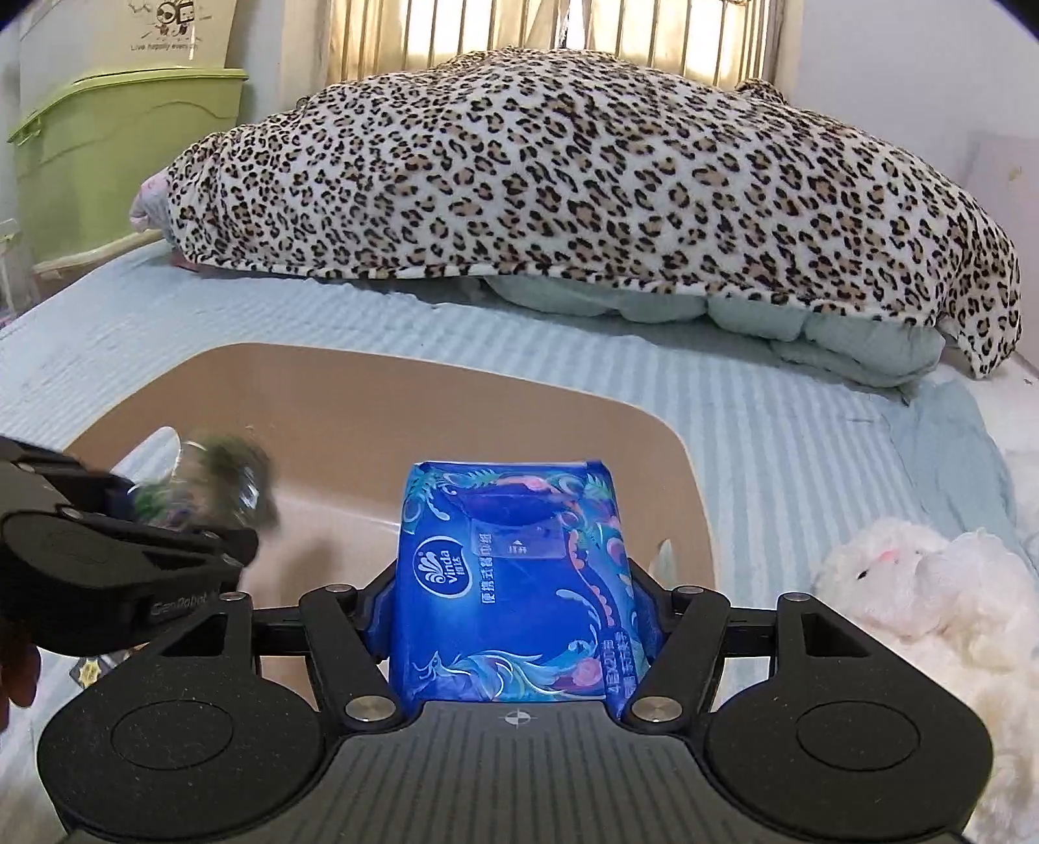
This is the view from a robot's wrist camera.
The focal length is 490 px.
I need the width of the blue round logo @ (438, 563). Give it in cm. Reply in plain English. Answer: The true width of the blue round logo @ (438, 563) is 1.2 cm.
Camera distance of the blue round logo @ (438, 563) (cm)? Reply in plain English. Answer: The depth of the blue round logo @ (438, 563) is 11.1 cm.
